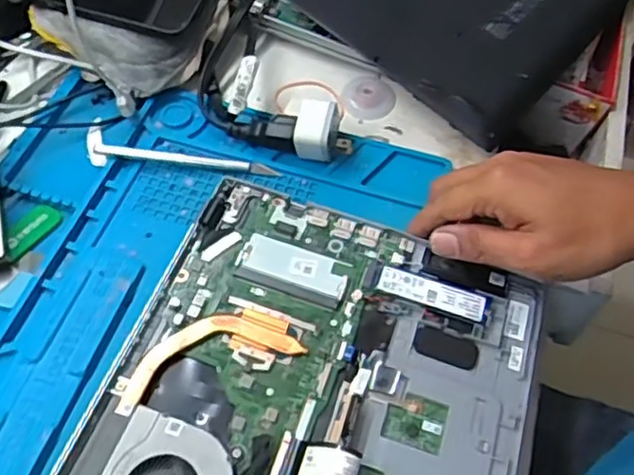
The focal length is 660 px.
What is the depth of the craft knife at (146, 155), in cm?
49.6
